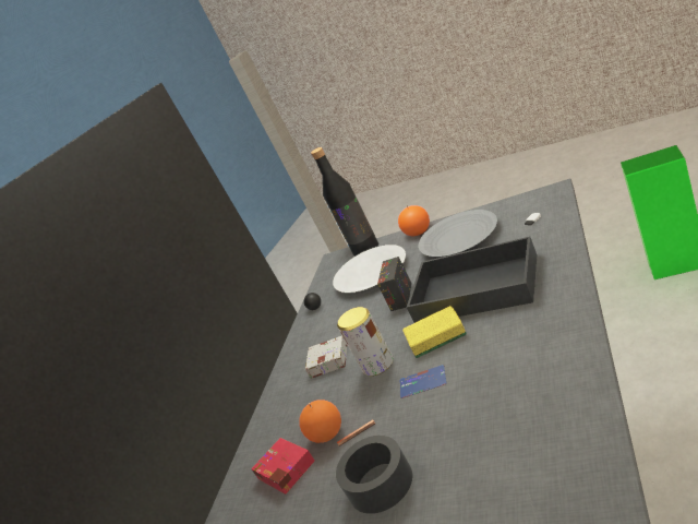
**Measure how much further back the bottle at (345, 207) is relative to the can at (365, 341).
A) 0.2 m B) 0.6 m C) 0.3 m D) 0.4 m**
D

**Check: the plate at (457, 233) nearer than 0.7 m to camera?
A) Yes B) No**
B

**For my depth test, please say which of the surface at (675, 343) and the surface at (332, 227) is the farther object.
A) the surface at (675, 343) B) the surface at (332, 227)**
B

